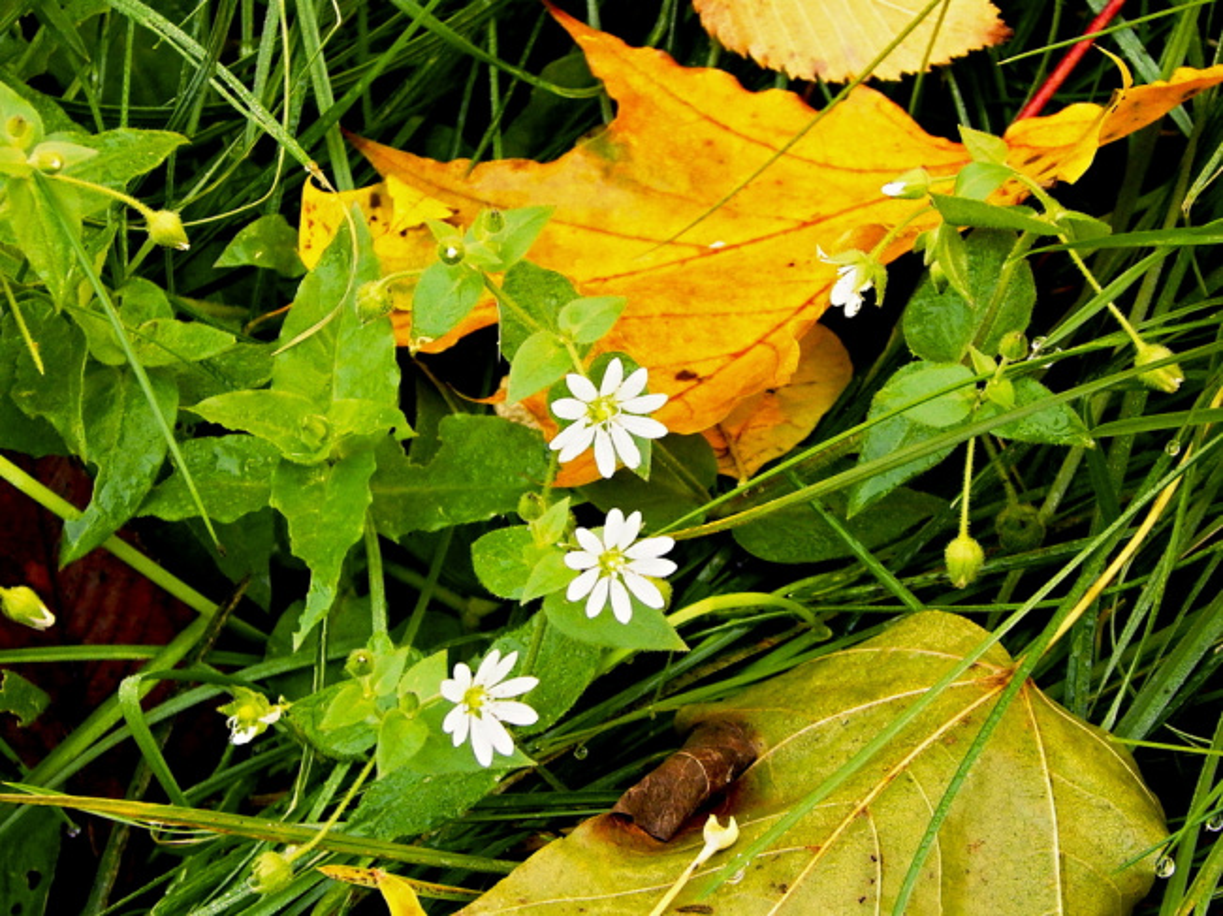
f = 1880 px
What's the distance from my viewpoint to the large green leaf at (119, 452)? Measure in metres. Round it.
about 0.25 metres

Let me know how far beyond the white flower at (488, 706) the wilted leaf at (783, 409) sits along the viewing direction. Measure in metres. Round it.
about 0.04 metres

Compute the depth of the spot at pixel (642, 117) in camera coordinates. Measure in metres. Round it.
about 0.26 metres

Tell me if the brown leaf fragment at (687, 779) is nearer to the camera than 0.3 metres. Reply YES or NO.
YES

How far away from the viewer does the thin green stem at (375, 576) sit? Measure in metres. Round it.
about 0.25 metres

